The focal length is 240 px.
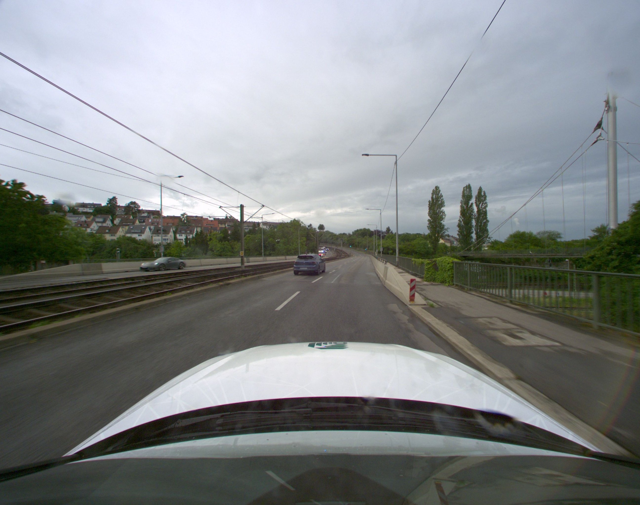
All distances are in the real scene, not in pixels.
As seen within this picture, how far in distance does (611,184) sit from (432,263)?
65404 mm

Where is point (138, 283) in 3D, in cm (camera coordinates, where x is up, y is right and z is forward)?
(-154, -894, 1148)

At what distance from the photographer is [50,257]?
20217mm

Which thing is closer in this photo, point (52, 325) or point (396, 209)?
point (52, 325)

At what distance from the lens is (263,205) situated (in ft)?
69.4

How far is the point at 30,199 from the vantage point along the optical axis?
1826 cm

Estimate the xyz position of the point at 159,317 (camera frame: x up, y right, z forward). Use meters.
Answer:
(-1.52, -3.83, 5.56)

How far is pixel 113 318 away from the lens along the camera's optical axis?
5302 millimetres

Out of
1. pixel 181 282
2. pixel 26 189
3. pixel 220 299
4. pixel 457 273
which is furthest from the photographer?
pixel 26 189

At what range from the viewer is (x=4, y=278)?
1475 cm

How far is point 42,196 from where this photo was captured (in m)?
18.9

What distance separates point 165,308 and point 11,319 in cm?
319

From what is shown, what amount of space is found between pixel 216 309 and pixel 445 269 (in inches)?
361

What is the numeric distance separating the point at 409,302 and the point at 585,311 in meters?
3.37

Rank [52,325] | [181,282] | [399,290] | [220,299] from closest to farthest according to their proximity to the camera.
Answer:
[52,325] < [220,299] < [399,290] < [181,282]

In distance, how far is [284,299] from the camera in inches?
302

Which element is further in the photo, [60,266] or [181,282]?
[60,266]

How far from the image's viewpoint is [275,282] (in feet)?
39.1

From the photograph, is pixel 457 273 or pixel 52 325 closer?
pixel 52 325

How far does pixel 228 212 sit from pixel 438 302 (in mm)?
19877

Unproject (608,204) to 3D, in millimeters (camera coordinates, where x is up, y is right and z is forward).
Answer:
(8805, 54335, 45859)

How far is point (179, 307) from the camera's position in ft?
21.1

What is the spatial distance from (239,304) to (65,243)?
26.3 m
